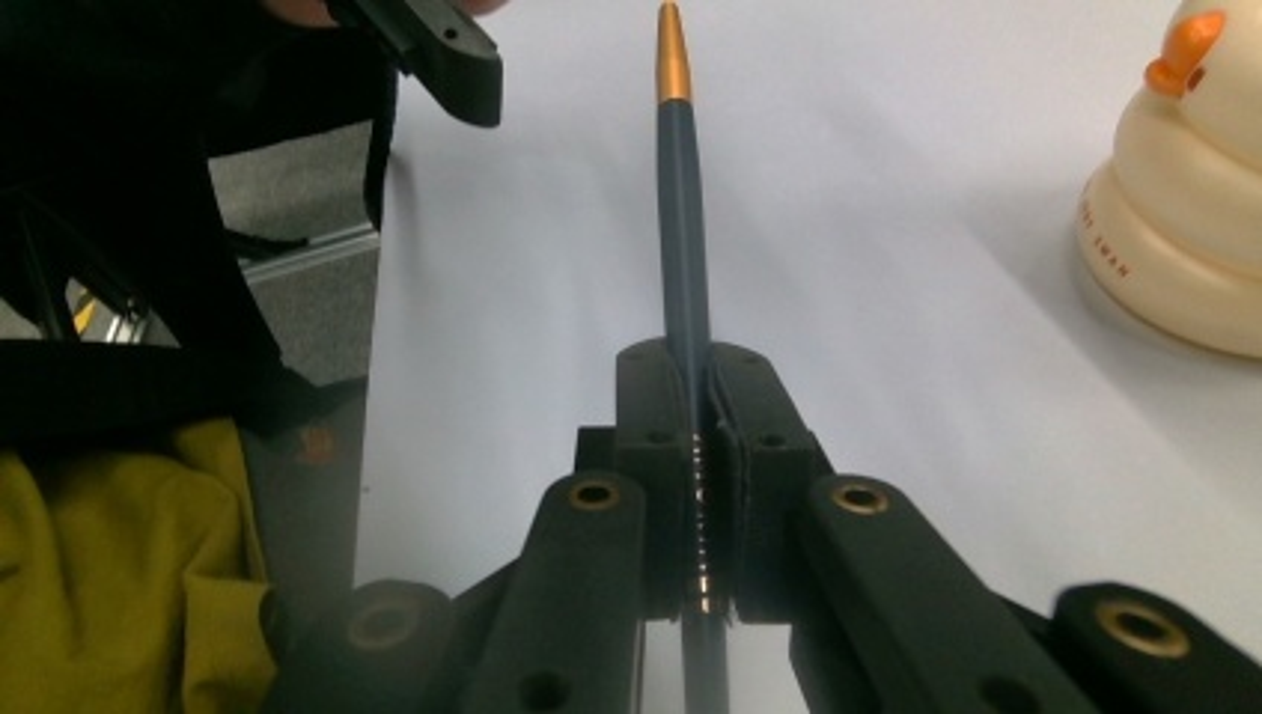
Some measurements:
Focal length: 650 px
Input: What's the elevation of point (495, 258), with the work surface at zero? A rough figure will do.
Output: 0 centimeters.
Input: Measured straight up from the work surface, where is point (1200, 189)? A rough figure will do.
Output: 5 centimeters.
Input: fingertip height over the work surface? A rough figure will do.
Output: 10 centimeters.
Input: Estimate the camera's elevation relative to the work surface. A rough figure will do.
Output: 20 centimeters.
